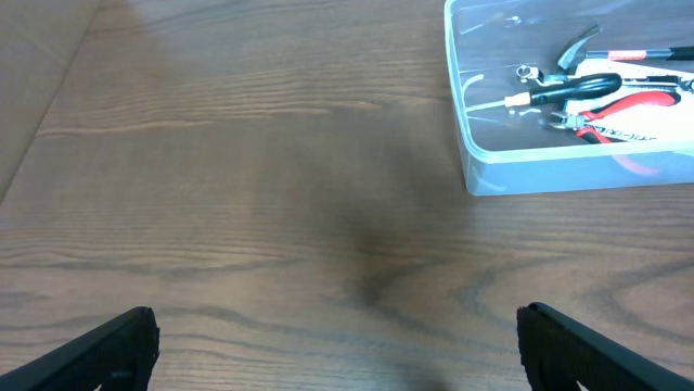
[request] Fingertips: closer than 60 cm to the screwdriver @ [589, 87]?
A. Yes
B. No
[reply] A
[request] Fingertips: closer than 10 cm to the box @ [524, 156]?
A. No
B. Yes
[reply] A
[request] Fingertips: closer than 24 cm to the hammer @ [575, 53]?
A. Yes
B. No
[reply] B
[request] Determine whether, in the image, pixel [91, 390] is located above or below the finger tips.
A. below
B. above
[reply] A
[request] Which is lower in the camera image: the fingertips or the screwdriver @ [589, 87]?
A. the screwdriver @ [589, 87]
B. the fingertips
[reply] B
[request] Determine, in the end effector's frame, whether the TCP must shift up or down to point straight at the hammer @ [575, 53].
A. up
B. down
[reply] A
